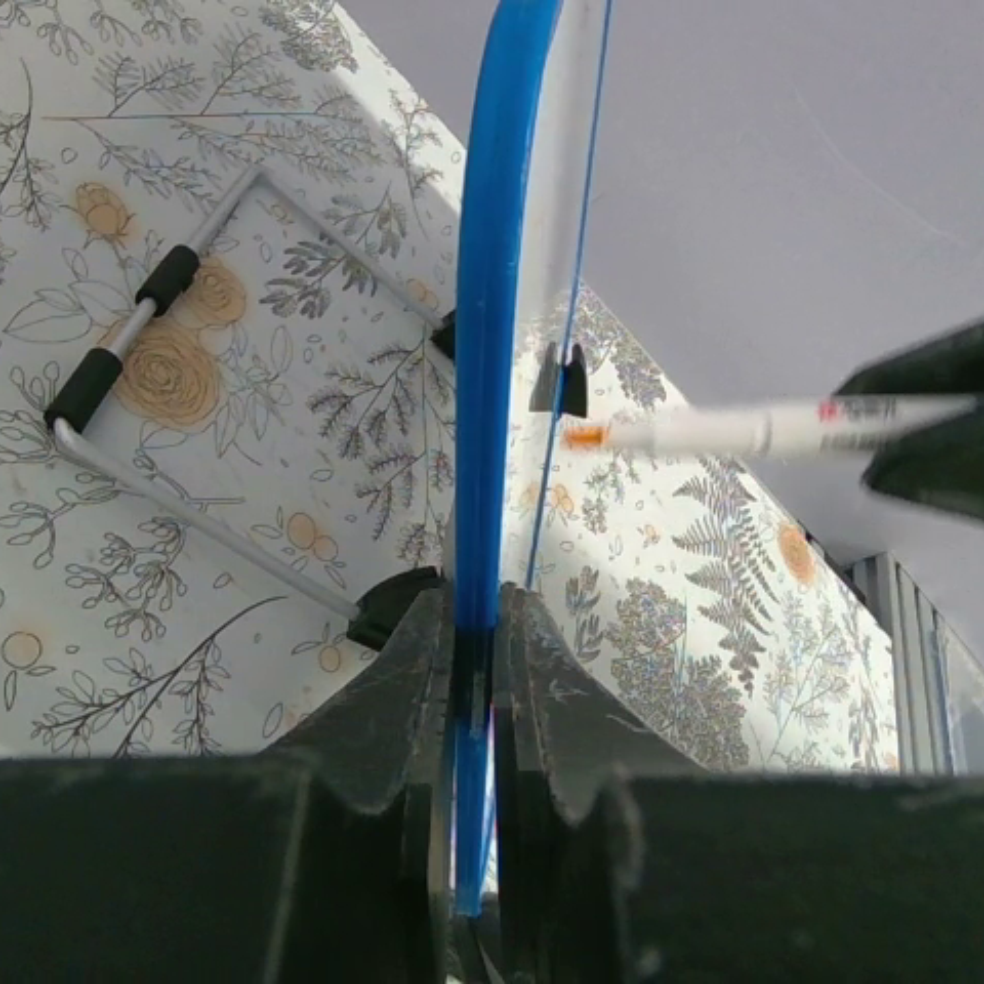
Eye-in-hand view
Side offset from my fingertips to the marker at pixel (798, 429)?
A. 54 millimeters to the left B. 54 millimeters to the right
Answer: B. 54 millimeters to the right
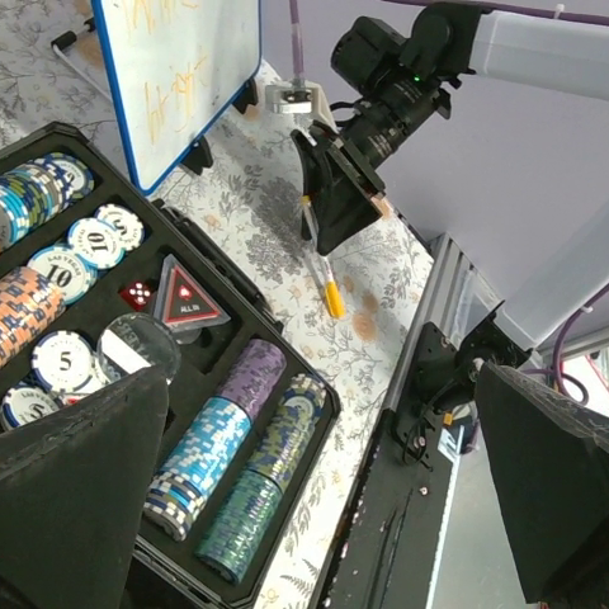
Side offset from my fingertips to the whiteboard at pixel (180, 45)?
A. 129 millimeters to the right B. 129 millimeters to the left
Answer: B. 129 millimeters to the left
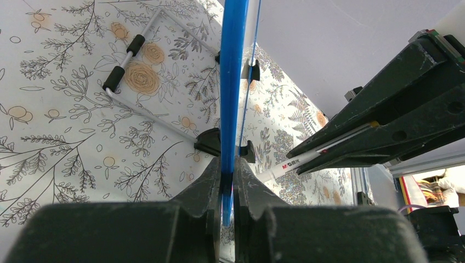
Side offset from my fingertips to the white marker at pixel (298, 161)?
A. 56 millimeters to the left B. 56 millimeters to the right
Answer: B. 56 millimeters to the right
